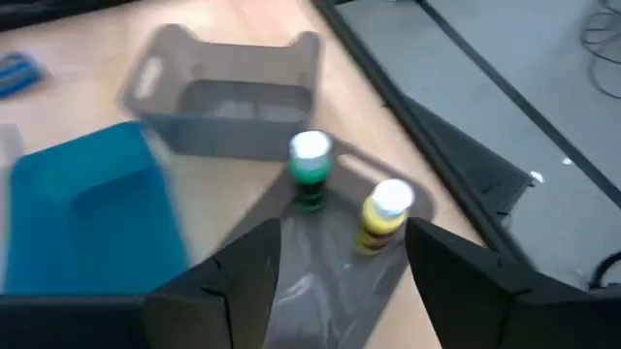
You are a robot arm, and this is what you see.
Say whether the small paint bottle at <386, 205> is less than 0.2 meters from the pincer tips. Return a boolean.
true

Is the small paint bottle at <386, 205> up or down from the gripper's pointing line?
down

